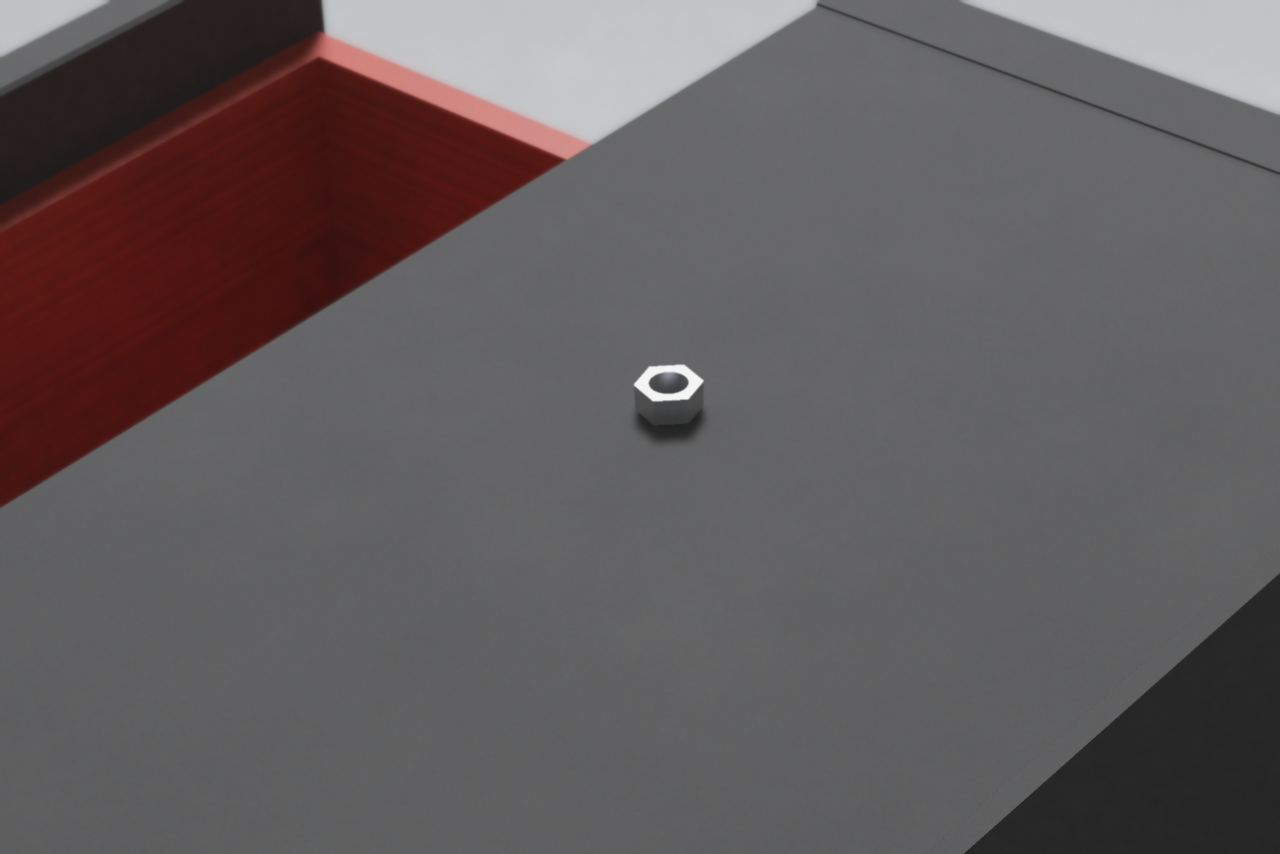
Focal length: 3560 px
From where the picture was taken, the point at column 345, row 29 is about 3.370 metres away.
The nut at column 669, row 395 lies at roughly 0.569 metres from the camera.
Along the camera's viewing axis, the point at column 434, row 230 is 0.766 metres out.
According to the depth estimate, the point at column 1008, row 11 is 3.361 metres from the camera.
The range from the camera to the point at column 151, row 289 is 0.750 metres.
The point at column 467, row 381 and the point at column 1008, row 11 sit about 2.829 metres from each other.
